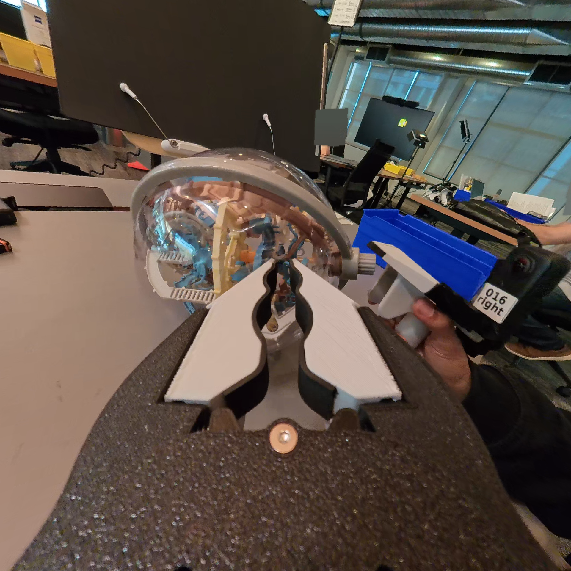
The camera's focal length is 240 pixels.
### What is the Euclidean distance between the grey table @ column 62, row 309 and the black panel @ column 185, row 62?
41.0 centimeters

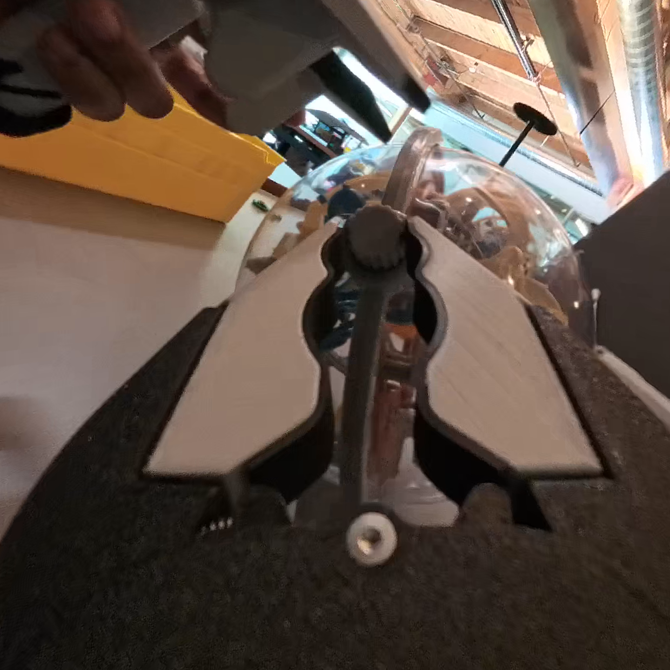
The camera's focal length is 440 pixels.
### What is the Euclidean distance between point column 607, row 266 and the yellow bin @ column 118, row 155?
55.2 centimeters

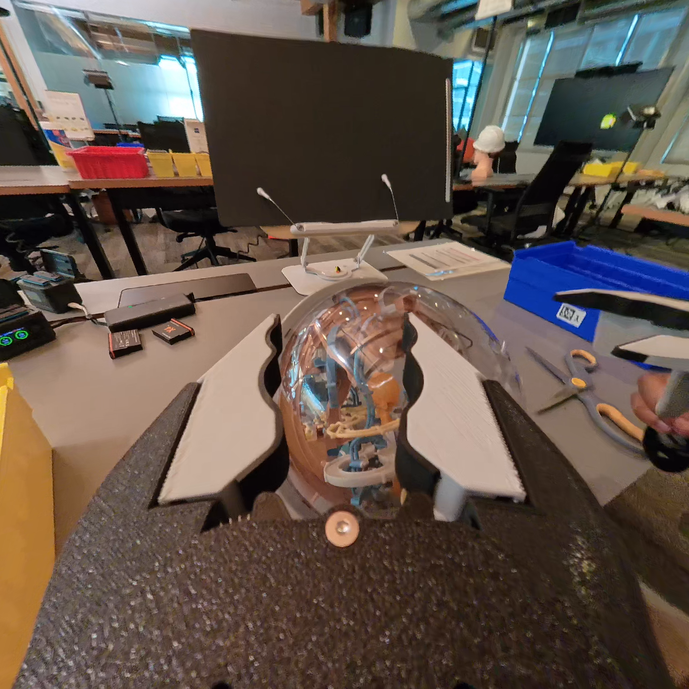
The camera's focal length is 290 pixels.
### What is the Euclidean distance between the grey table @ column 93, row 380 and the blue bin @ column 581, row 279?
76.2 centimeters

